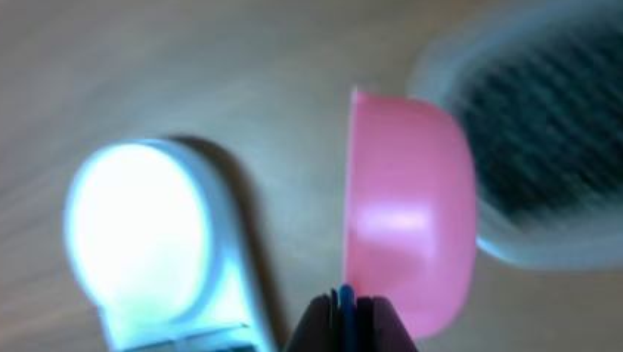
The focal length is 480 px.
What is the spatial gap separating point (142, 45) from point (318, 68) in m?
0.176

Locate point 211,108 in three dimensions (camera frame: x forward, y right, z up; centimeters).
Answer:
(39.4, -8.0, 5.5)

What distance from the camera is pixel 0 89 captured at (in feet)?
1.721

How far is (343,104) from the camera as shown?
0.340m

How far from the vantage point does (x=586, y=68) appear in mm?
233

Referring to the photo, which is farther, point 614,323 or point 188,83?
point 188,83

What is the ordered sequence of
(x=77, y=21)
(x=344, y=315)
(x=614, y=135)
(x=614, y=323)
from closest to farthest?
1. (x=344, y=315)
2. (x=614, y=135)
3. (x=614, y=323)
4. (x=77, y=21)

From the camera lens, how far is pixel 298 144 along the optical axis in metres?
0.359

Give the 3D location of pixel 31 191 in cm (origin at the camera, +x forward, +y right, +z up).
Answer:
(50.7, -28.0, -1.5)

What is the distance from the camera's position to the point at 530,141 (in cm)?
24.6

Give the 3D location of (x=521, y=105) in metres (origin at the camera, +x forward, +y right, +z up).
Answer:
(0.246, 0.113, 0.037)

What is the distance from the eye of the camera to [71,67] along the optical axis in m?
0.472

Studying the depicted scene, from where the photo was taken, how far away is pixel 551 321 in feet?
0.930

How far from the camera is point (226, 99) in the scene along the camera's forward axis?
38.7 centimetres

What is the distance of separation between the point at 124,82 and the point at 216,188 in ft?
0.495

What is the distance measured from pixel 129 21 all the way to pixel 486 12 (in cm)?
31.0

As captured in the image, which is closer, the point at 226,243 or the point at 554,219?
the point at 554,219

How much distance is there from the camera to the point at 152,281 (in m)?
0.382

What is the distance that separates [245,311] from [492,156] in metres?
0.213

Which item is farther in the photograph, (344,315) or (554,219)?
(554,219)

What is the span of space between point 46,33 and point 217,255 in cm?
30.5

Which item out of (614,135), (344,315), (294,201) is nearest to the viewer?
(344,315)

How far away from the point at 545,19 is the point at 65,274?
471 millimetres
